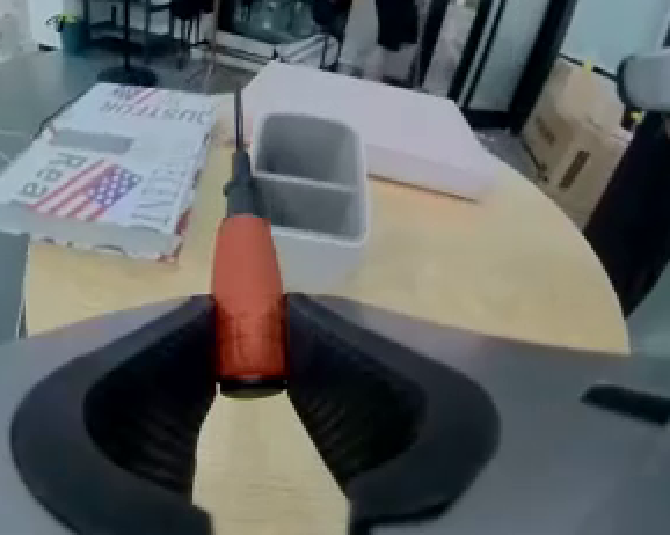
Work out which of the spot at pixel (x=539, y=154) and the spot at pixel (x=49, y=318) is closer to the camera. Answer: The spot at pixel (x=49, y=318), I think.
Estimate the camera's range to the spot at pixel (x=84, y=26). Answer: Maybe 5.8 feet.
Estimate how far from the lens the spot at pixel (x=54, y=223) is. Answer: That's 0.7 feet.
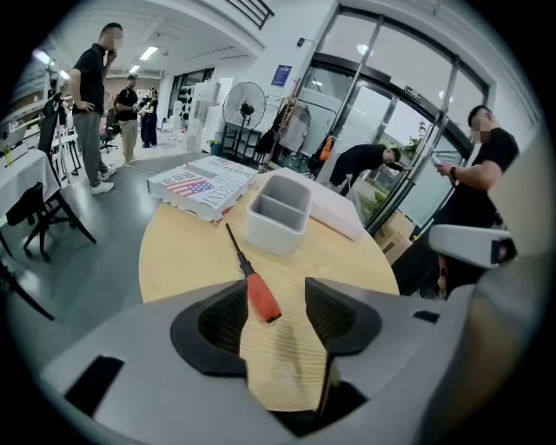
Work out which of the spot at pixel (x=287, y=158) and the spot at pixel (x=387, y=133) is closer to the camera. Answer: The spot at pixel (x=387, y=133), I think.
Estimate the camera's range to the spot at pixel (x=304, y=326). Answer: Maybe 0.4 feet.
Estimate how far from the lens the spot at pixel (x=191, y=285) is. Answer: That's 0.4 feet.
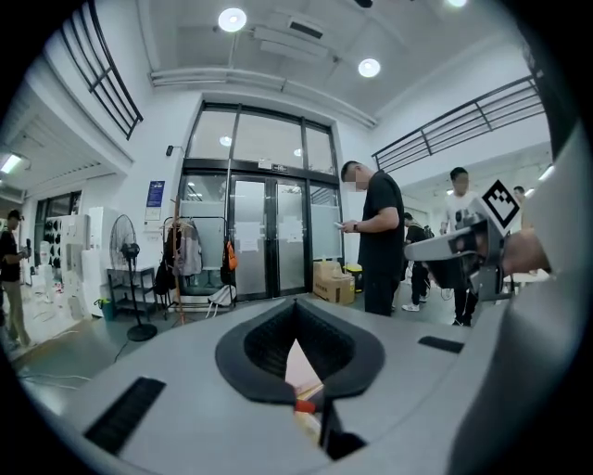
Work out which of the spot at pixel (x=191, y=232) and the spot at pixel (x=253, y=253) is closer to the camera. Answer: The spot at pixel (x=191, y=232), I think.
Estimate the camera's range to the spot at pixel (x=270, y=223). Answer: Maybe 9.0 feet.
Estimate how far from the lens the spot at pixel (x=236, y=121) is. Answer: That's 8.5 feet.
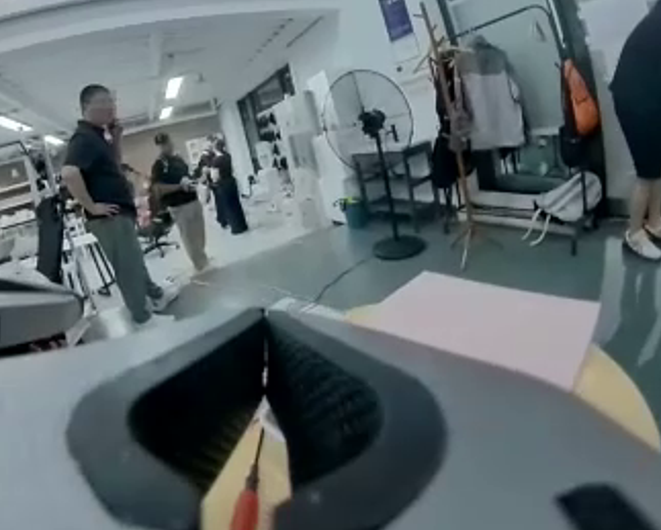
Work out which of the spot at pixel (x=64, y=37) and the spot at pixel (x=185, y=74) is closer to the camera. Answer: The spot at pixel (x=64, y=37), I think.
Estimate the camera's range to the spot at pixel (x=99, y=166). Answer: Maybe 4.6 feet.
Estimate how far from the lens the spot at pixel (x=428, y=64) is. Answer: That's 7.2 feet.
